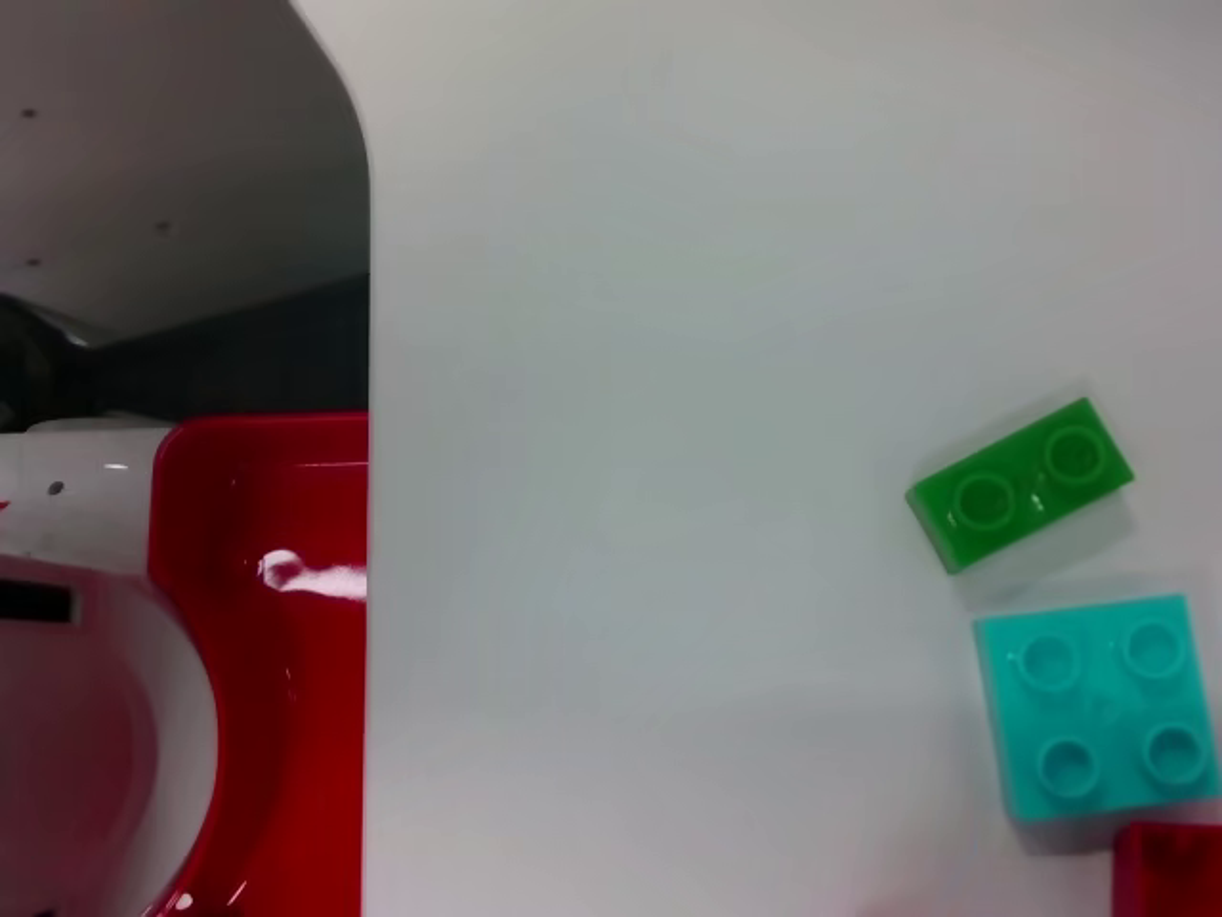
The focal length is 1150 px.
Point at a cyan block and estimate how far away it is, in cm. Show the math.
Position in the image: (1093, 688)
Edges: (1083, 607), (1110, 810)
Span in pixels = sqrt((1110 - 1083)^2 + (810 - 607)^2) = 205 px
True span ≈ 3.1 cm
Distance from the camera = focal length * true span / span in pixels = 1150 * 3.1 / 205 = 17.4 cm
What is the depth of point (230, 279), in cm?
84.6
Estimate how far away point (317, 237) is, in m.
0.810
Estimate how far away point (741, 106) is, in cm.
21.1
